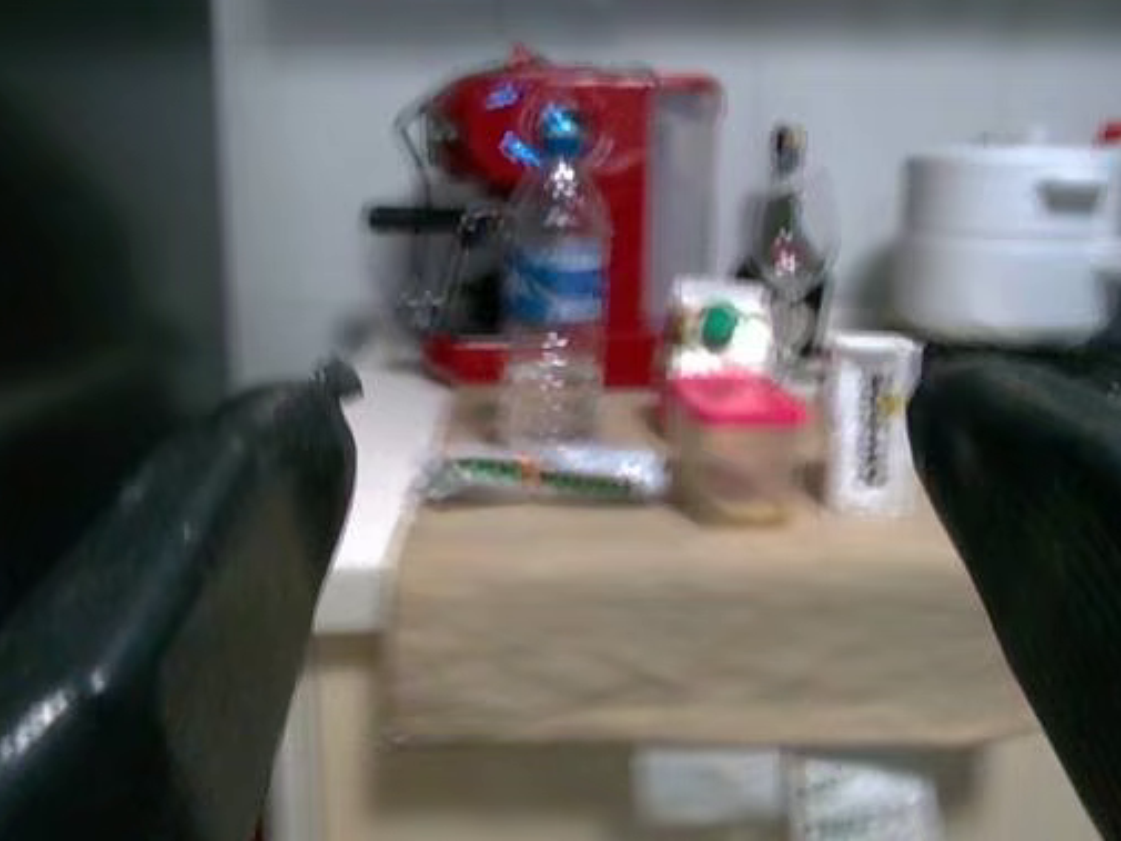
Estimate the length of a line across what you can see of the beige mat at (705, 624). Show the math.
True size ≈ 10.2 cm
Edges: (705, 529), (705, 742)
Size in pixels = 742 - 529 = 213 px
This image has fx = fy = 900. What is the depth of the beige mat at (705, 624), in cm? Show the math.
Depth = focal length * true size / size in pixels = 900 * 10.2 / 213 = 43.1 cm
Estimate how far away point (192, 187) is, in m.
0.826
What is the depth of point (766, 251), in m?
0.918
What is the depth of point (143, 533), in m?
0.064
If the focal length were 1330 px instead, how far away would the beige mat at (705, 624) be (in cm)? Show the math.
Depth = focal length * true size / size in pixels = 1330 * 10.2 / 213 = 63.7 cm
